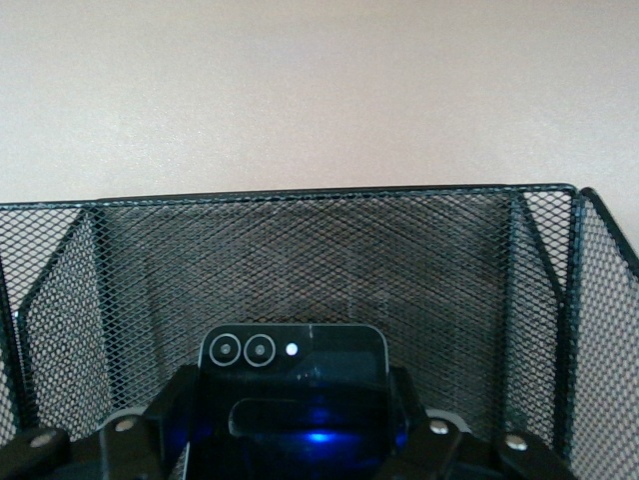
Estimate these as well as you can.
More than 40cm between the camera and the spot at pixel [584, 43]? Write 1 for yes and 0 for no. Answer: 0
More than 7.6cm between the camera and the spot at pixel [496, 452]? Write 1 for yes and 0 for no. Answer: 1
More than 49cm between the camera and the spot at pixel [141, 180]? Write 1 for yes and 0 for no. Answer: 0
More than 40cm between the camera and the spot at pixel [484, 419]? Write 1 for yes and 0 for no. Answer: 0
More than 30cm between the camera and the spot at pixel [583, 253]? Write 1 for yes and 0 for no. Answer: 0
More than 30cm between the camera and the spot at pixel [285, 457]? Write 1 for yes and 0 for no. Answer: 0
